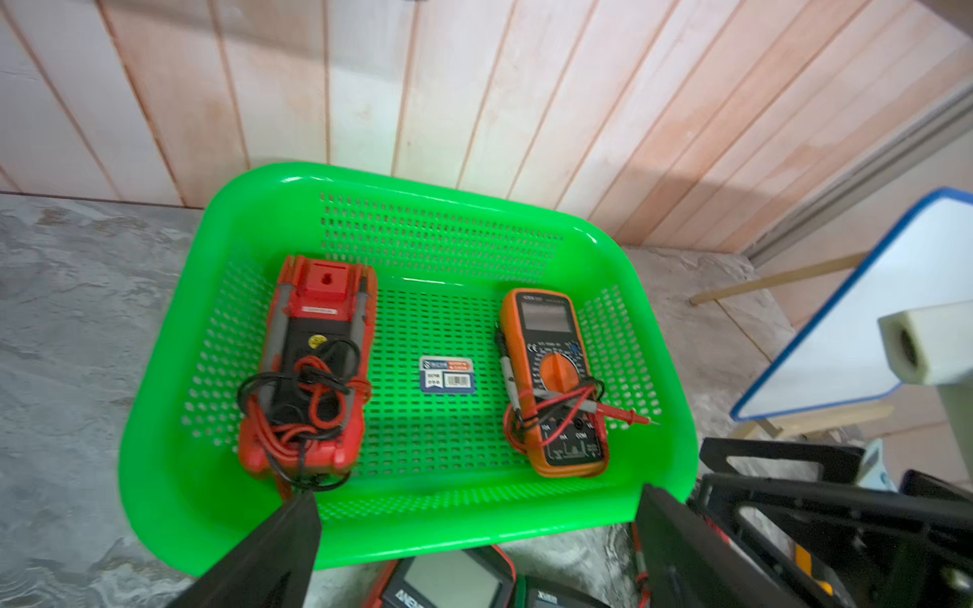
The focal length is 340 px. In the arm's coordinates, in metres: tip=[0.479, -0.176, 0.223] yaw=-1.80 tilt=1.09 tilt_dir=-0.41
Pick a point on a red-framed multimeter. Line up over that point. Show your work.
Red-framed multimeter: at (471, 579)
Where the gripper would land: (413, 528)
Error right in the image ≈ 0.054 m
Error up in the image ≈ -0.024 m
Image right, in the arm's axes = (cos(yaw), sin(yaw)) = (cos(-1.80), sin(-1.80)) = (-0.227, -0.974)
Image up, in the arm's axes = (-sin(yaw), cos(yaw)) = (0.974, -0.227)
Move = error right × image right + error up × image up = 0.054 × (-0.227, -0.974) + (-0.024) × (0.974, -0.227) = (-0.036, -0.047) m
New position = tip + move = (0.479, -0.176) + (-0.036, -0.047) = (0.443, -0.223) m
Length of the move = √((-0.036)² + (-0.047)²) = 0.059 m
Lined up already (within 0.02 m)? 0.059 ≥ 0.02, so no
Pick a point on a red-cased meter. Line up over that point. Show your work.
Red-cased meter: at (302, 402)
Where the gripper would land: (413, 528)
Error right in the image ≈ -0.074 m
Error up in the image ≈ 0.067 m
Image right, in the arm's axes = (cos(yaw), sin(yaw)) = (cos(-1.80), sin(-1.80)) = (-0.227, -0.974)
Image up, in the arm's axes = (-sin(yaw), cos(yaw)) = (0.974, -0.227)
Move = error right × image right + error up × image up = -0.074 × (-0.227, -0.974) + 0.067 × (0.974, -0.227) = (0.082, 0.057) m
New position = tip + move = (0.479, -0.176) + (0.082, 0.057) = (0.561, -0.119) m
Length of the move = √(0.082² + 0.057²) = 0.100 m
Lined up already (within 0.02 m)? 0.100 ≥ 0.02, so no
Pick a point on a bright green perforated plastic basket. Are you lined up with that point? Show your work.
Bright green perforated plastic basket: at (370, 218)
Where the gripper would land: (413, 528)
Error right in the image ≈ -0.060 m
Error up in the image ≈ 0.229 m
Image right, in the arm's axes = (cos(yaw), sin(yaw)) = (cos(-1.80), sin(-1.80)) = (-0.227, -0.974)
Image up, in the arm's axes = (-sin(yaw), cos(yaw)) = (0.974, -0.227)
Move = error right × image right + error up × image up = -0.060 × (-0.227, -0.974) + 0.229 × (0.974, -0.227) = (0.237, 0.006) m
New position = tip + move = (0.479, -0.176) + (0.237, 0.006) = (0.716, -0.170) m
Length of the move = √(0.237² + 0.006²) = 0.237 m
Lined up (within 0.02 m)? 0.237 ≥ 0.02, so no
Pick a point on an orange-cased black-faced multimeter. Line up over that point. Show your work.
Orange-cased black-faced multimeter: at (559, 431)
Where the gripper would land: (413, 528)
Error right in the image ≈ 0.119 m
Error up in the image ≈ 0.067 m
Image right, in the arm's axes = (cos(yaw), sin(yaw)) = (cos(-1.80), sin(-1.80)) = (-0.227, -0.974)
Image up, in the arm's axes = (-sin(yaw), cos(yaw)) = (0.974, -0.227)
Move = error right × image right + error up × image up = 0.119 × (-0.227, -0.974) + 0.067 × (0.974, -0.227) = (0.038, -0.131) m
New position = tip + move = (0.479, -0.176) + (0.038, -0.131) = (0.517, -0.307) m
Length of the move = √(0.038² + (-0.131)²) = 0.136 m
Lined up already (within 0.02 m)? 0.136 ≥ 0.02, so no
